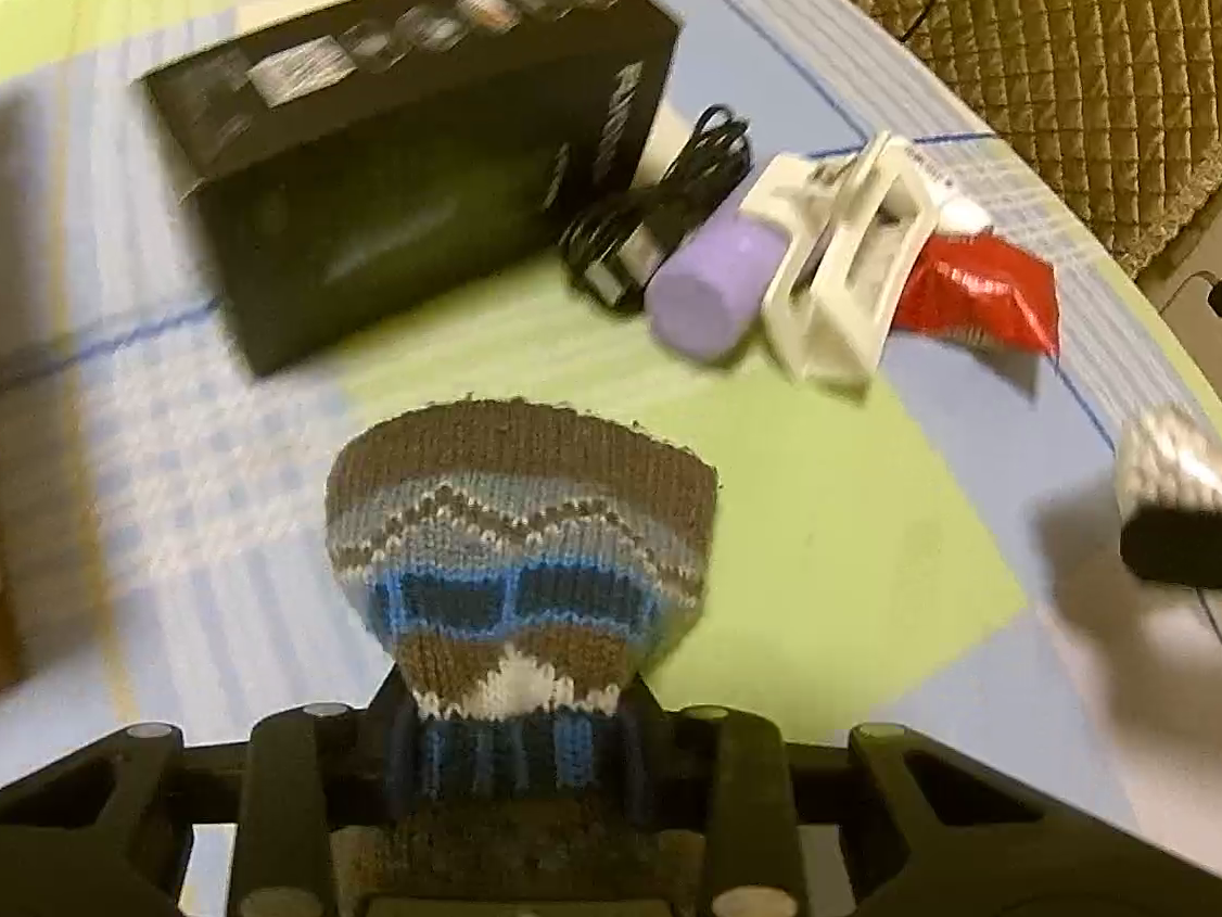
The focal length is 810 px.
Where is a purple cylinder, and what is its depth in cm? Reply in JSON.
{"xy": [704, 298], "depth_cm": 20.3}
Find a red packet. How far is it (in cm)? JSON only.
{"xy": [988, 293], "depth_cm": 21.4}
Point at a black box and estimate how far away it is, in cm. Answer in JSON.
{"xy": [379, 151], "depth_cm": 16.1}
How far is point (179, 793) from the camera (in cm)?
8.7
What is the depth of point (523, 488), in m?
0.134
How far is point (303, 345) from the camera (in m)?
0.206
